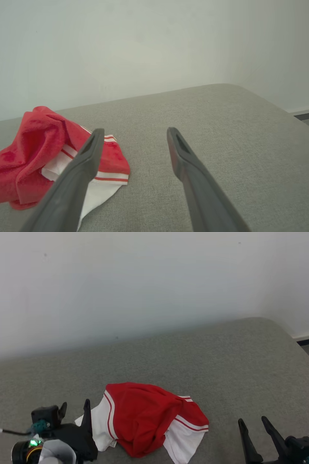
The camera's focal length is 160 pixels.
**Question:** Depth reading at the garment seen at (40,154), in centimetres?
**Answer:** 18.3 centimeters.

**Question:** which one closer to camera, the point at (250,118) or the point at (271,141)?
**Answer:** The point at (271,141).

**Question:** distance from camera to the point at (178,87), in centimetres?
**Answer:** 68.6 centimeters.

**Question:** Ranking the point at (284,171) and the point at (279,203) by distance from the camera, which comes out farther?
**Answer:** The point at (284,171).

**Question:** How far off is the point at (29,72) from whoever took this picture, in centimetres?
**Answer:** 60.0 centimeters.

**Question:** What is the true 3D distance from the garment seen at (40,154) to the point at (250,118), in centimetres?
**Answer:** 38.6 centimeters.

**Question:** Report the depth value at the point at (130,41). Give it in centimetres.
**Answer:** 59.3 centimeters.

